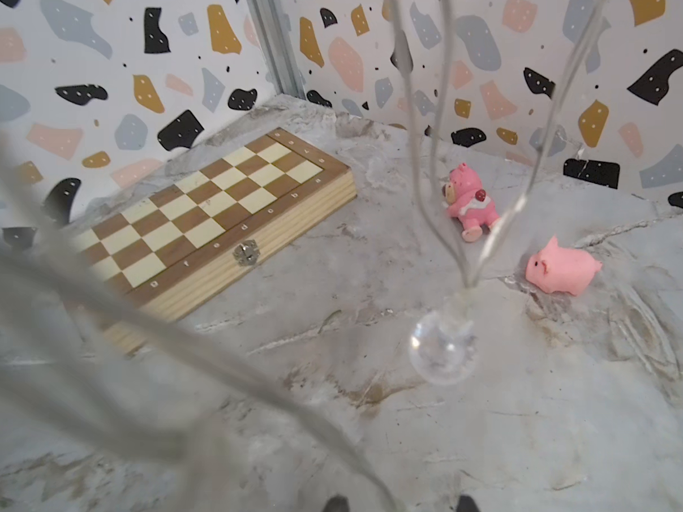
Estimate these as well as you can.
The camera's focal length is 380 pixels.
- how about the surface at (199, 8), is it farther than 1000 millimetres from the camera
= nope
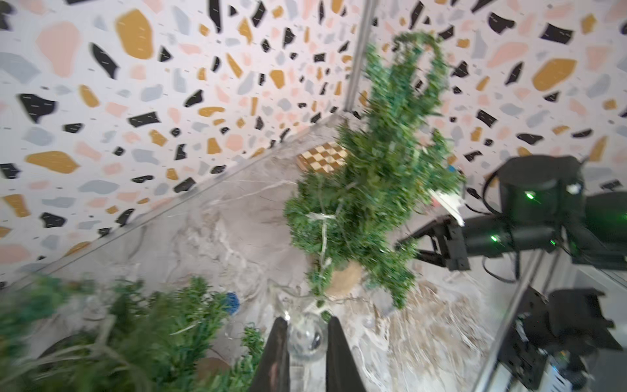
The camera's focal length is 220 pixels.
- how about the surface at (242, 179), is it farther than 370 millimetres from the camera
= yep
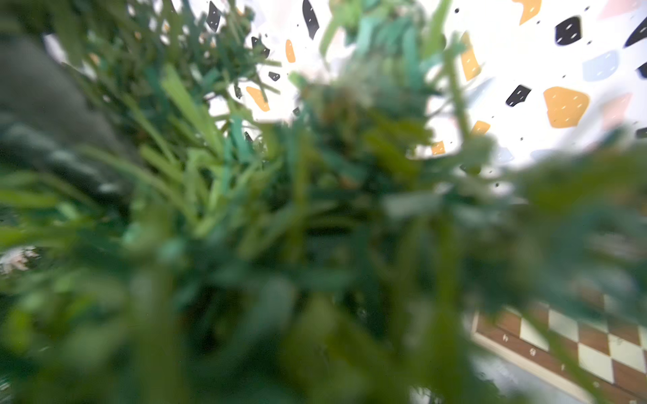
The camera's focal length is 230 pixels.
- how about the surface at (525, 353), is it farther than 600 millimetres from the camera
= nope
